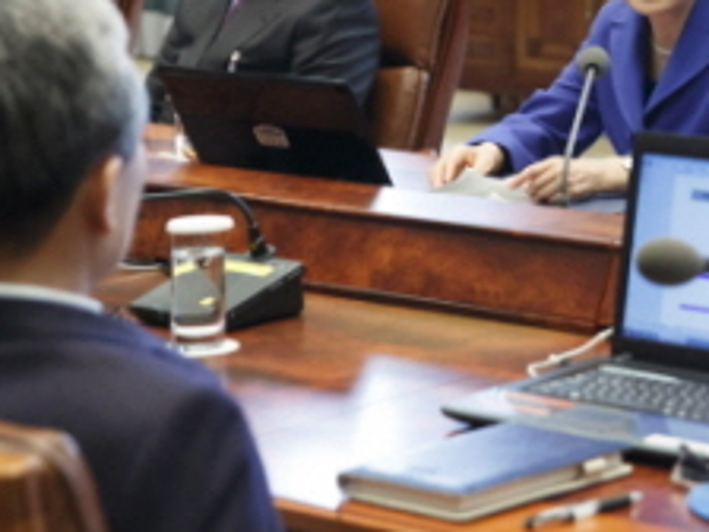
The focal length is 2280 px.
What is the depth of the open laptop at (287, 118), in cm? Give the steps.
Edges: (155, 69), (389, 182)
Real size across the view: about 38.9 cm
Size in the image = sqrt((389 - 155)^2 + (182 - 69)^2) = 260 px
Depth = focal length * real size / size in the image = 2280 * 38.9 / 260 = 341.1 cm
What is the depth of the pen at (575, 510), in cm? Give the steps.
Edges: (523, 522), (641, 499)
Real size across the view: about 10.7 cm
Size in the image = sqrt((641 - 523)^2 + (522 - 499)^2) = 120 px
Depth = focal length * real size / size in the image = 2280 * 10.7 / 120 = 203.3 cm
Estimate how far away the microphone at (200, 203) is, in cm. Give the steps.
Edges: (130, 252), (276, 254)
Real size across the view: about 19.2 cm
Size in the image = sqrt((276 - 130)^2 + (254 - 252)^2) = 146 px
Depth = focal length * real size / size in the image = 2280 * 19.2 / 146 = 299.8 cm
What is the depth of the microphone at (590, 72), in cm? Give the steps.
Edges: (604, 50), (560, 199)
Real size across the view: about 22.6 cm
Size in the image = sqrt((604 - 560)^2 + (199 - 50)^2) = 155 px
Depth = focal length * real size / size in the image = 2280 * 22.6 / 155 = 332.4 cm
